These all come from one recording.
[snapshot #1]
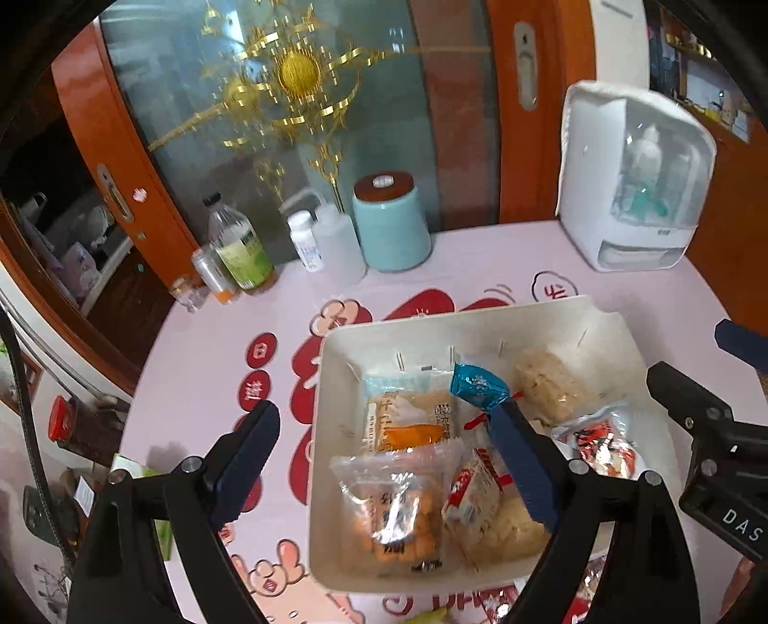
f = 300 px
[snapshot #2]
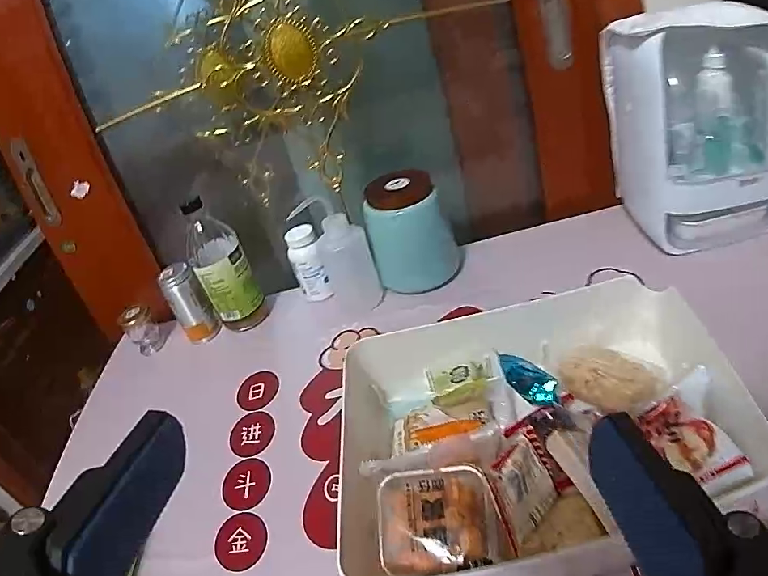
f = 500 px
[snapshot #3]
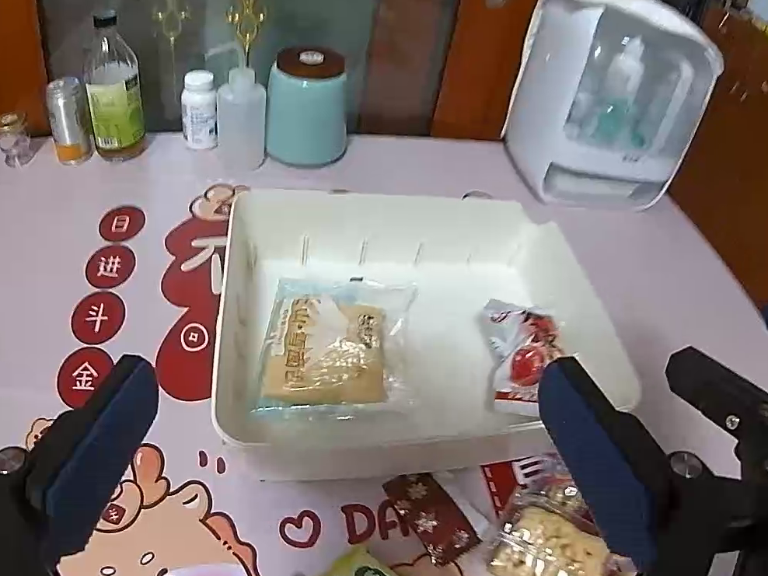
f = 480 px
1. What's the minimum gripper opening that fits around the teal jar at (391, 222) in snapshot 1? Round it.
4 in
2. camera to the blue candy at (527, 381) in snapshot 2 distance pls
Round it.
16 in
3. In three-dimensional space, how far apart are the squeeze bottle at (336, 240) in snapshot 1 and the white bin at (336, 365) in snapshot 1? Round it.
8 in
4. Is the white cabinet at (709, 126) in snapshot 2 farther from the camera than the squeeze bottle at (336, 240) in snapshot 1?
Yes
